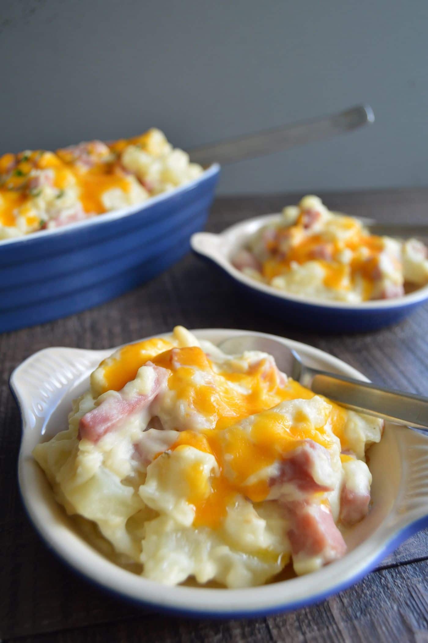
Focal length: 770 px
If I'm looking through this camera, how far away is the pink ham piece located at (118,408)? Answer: approximately 25.5 cm
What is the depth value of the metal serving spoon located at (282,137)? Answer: approximately 50.4 cm
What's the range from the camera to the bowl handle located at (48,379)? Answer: approximately 30.3 cm
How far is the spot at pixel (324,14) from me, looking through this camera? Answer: approximately 59.7 cm
